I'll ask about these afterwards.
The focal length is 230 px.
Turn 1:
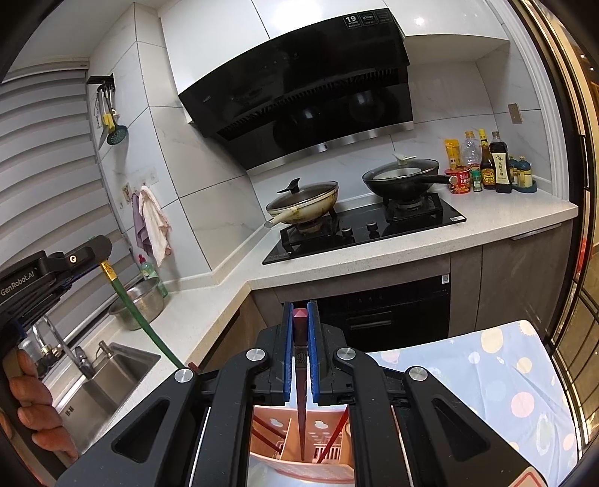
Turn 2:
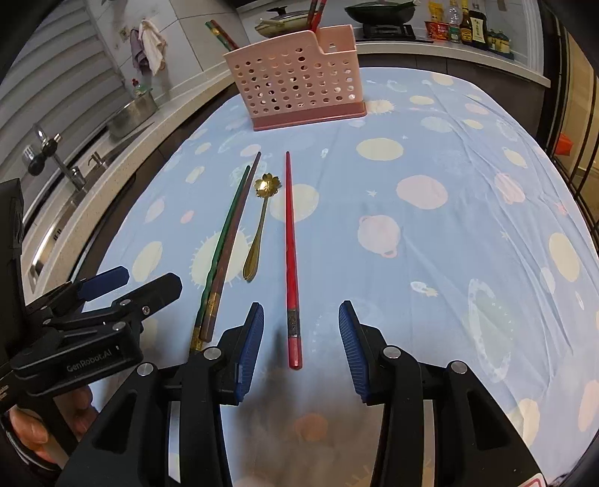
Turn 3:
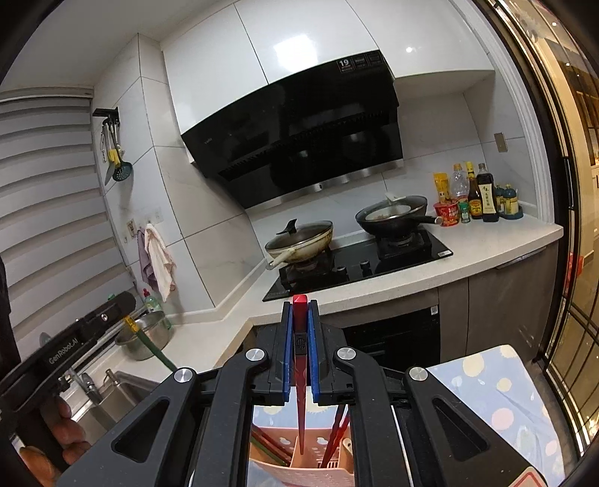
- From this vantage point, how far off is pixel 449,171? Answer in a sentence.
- I'd estimate 1.006 meters.
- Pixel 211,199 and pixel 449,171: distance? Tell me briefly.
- approx 1.236 meters
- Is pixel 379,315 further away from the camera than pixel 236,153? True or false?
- false
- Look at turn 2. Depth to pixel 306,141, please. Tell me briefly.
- About 0.277 meters from the camera.
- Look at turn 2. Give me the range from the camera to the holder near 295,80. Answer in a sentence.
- That's 0.256 meters.
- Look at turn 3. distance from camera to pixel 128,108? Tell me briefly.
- 0.665 meters.
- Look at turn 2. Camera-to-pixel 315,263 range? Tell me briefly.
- Depth: 0.173 meters.
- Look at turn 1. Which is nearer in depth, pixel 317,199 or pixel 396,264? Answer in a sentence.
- That would be pixel 396,264.
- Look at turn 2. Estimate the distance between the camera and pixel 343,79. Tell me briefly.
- Roughly 0.249 meters from the viewpoint.
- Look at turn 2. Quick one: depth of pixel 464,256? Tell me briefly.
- Roughly 0.142 meters from the viewpoint.
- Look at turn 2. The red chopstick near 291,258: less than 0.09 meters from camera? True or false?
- false
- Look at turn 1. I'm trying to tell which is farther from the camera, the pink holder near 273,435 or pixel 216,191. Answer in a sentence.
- Pixel 216,191 is the more distant one.
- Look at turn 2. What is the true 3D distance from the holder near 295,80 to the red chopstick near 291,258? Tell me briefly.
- Best guess: 0.252 meters.
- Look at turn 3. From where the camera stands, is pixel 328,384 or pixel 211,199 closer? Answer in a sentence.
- It's pixel 328,384.
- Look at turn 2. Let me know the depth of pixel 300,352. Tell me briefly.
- Close to 0.137 meters.
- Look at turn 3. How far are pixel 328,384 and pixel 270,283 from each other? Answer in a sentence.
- They're about 1.051 meters apart.
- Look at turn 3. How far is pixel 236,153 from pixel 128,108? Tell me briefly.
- Looks like 0.584 meters.
